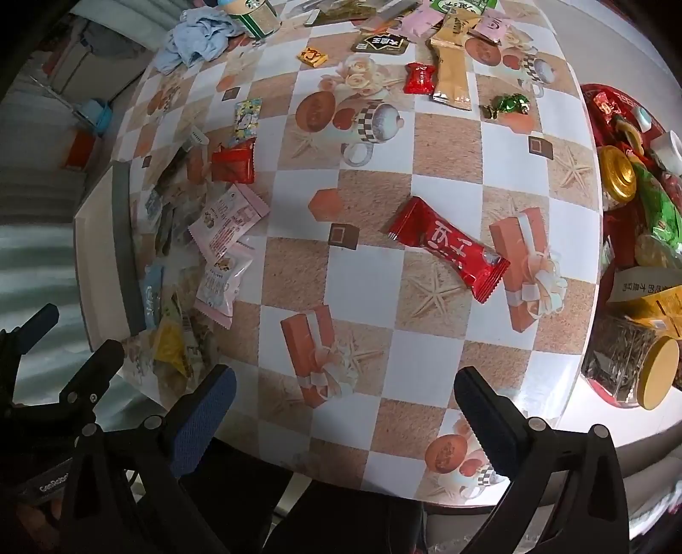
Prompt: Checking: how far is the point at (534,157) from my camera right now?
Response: 16.4 centimeters

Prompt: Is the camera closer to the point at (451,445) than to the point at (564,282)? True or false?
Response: False

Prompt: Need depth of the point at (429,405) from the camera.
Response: 19.9 centimeters

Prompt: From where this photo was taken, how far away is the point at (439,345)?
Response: 19.6 centimeters

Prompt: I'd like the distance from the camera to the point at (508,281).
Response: 17.9 centimeters

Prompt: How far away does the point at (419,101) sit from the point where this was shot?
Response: 18.7 centimeters

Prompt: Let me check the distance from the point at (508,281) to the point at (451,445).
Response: 15.3 centimeters

